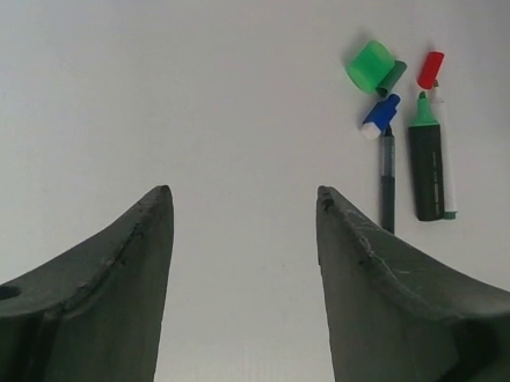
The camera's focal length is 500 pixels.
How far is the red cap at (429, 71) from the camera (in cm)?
40.2
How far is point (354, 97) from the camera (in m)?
0.36
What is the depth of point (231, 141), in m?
0.32
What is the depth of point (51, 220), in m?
0.27
